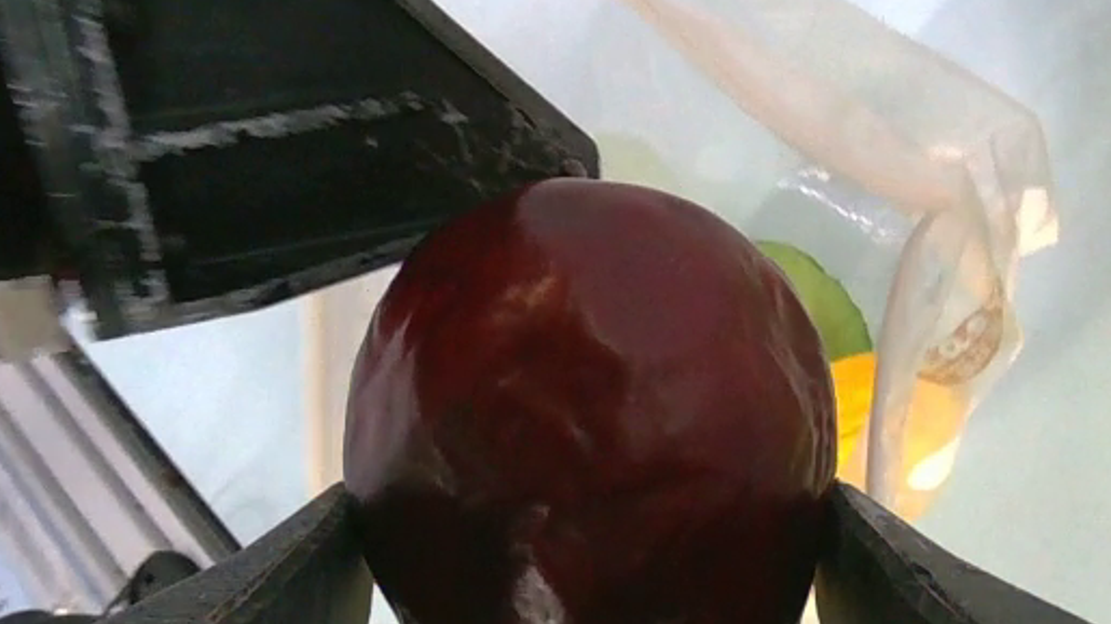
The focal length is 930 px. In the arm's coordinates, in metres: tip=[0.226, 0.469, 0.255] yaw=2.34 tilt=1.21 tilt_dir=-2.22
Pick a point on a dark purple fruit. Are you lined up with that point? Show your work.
Dark purple fruit: at (590, 411)
Going straight down, the gripper lands at: (597, 505)
Offset right in the picture: about 0.016 m
Offset up in the picture: about 0.003 m
Picture right, in the arm's axes = (cos(yaw), sin(yaw)) = (cos(2.34), sin(2.34)) = (-0.696, 0.718)
Picture up, in the arm's axes = (-sin(yaw), cos(yaw)) = (-0.718, -0.696)
Move = offset right * picture right + offset up * picture up = 0.016 * (-0.696, 0.718) + 0.003 * (-0.718, -0.696) = (-0.013, 0.009) m
New position = tip + move = (0.226, 0.469) + (-0.013, 0.009) = (0.213, 0.478) m
Distance to move = sqrt((-0.013)^2 + 0.009^2) = 0.016 m
Lined up (within 0.02 m)? 0.016 < 0.02, so yes
